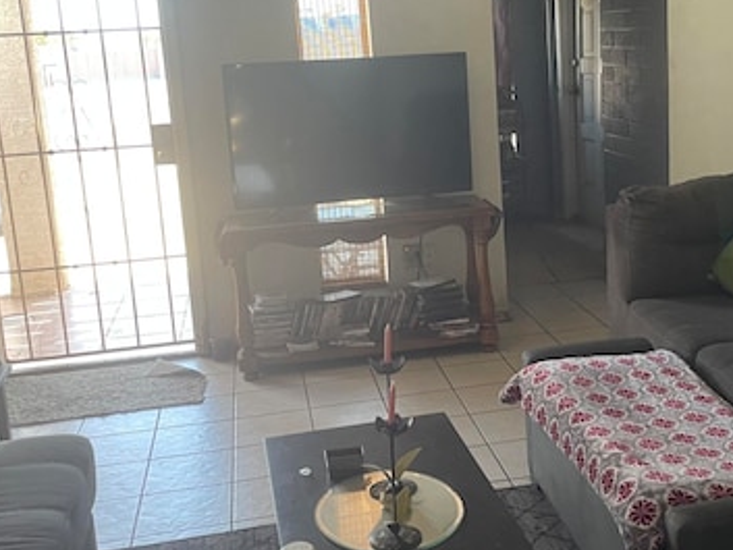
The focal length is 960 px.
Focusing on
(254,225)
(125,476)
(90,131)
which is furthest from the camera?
(90,131)

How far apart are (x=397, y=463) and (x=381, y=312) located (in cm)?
221

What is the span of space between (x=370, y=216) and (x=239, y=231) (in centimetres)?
57

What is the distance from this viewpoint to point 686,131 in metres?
4.74

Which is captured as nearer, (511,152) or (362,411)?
(362,411)

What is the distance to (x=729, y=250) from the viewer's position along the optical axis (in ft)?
11.0

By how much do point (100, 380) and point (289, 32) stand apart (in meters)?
1.80

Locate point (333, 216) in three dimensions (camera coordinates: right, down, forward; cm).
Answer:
(-14, -26, 428)

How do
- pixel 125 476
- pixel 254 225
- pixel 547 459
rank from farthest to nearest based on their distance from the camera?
pixel 254 225
pixel 125 476
pixel 547 459

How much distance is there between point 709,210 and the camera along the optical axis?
11.3ft

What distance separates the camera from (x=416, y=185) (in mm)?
4433

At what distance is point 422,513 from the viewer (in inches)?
83.6

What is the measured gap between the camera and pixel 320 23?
4.51m

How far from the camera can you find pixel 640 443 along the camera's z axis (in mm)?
2287

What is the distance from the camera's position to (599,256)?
19.1 ft

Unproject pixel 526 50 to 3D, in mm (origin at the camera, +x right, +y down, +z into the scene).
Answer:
(1150, -1616, 6749)

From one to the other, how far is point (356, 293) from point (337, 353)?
1.05 feet

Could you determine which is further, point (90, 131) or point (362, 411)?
point (90, 131)

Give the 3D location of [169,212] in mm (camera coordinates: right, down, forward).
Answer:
(-1337, -431, 6669)

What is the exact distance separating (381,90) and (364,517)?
8.45ft

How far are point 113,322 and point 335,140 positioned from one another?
1.83 meters

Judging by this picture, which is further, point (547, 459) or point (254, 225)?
point (254, 225)

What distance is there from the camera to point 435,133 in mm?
4396
